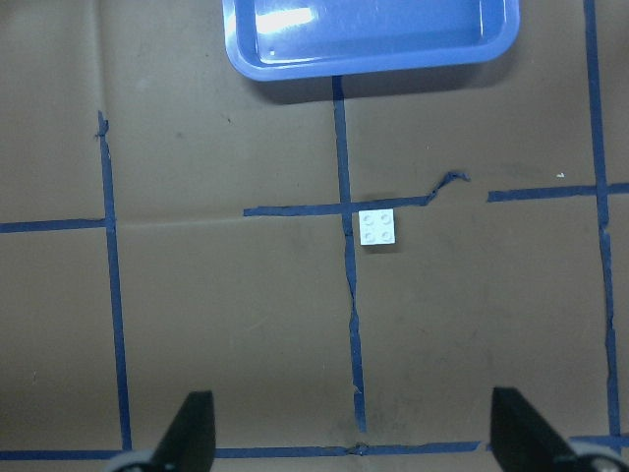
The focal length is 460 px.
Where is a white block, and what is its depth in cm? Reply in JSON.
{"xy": [376, 221], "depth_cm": 42.5}
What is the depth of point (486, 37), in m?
0.423
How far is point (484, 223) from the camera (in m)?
0.437
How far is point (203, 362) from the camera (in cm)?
46.2
